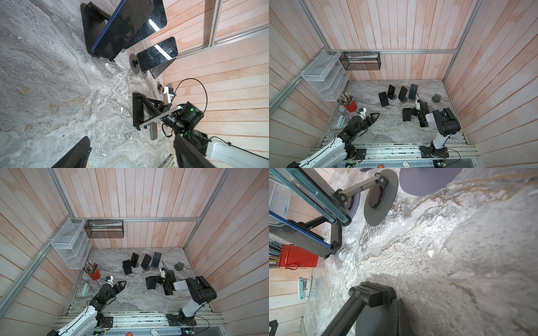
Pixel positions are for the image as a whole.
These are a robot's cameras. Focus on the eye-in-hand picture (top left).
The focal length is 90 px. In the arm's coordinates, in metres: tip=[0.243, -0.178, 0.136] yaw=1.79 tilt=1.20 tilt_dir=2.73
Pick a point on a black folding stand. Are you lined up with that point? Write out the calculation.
Black folding stand: pixel (137, 112)
Spot straight below the gripper: (68, 136)
Error right in the picture ≈ 0.219 m
Error up in the picture ≈ 0.061 m
Picture right, in the arm's axes = (cos(yaw), sin(yaw)) = (cos(1.79), sin(1.79)) = (-0.217, 0.976)
Picture up, in the arm's axes = (-sin(yaw), cos(yaw)) = (-0.976, -0.217)
Move = error right × picture right + error up × picture up = 0.219 × (-0.217, 0.976) + 0.061 × (-0.976, -0.217) = (-0.107, 0.201) m
Target = tip + move = (0.243, -0.178) + (-0.107, 0.201) = (0.136, 0.023) m
Distance to move = √((-0.107)² + 0.201²) = 0.228 m
Lined up (within 0.02 m)? 0.228 ≥ 0.02, so no
